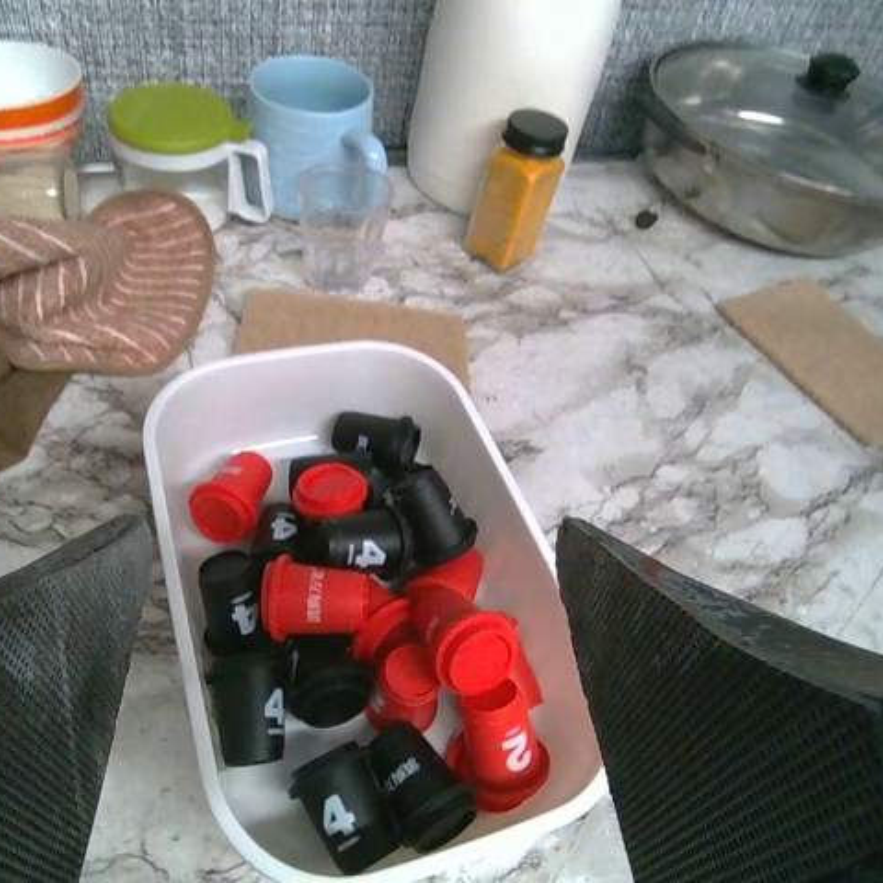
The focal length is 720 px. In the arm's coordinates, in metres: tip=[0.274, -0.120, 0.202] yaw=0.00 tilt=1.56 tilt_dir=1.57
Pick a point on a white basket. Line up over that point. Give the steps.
White basket: pixel (271, 403)
Where the gripper would land: (284, 783)
Offset right in the image ≈ -0.020 m
Offset up in the image ≈ 0.184 m
Image right, in the arm's axes = (cos(yaw), sin(yaw)) = (cos(0.00), sin(0.00)) = (1.000, 0.000)
Image up, in the arm's axes = (-sin(yaw), cos(yaw)) = (0.000, 1.000)
Move = offset right × image right + offset up × image up = -0.020 × (1.000, 0.000) + 0.184 × (0.000, 1.000) = (-0.020, 0.184) m
New position = tip + move = (0.274, -0.120) + (-0.020, 0.184) = (0.254, 0.064) m
Distance to move = √((-0.020)² + 0.184²) = 0.185 m
Lined up to begin with (within 0.02 m)? 0.185 ≥ 0.02, so no
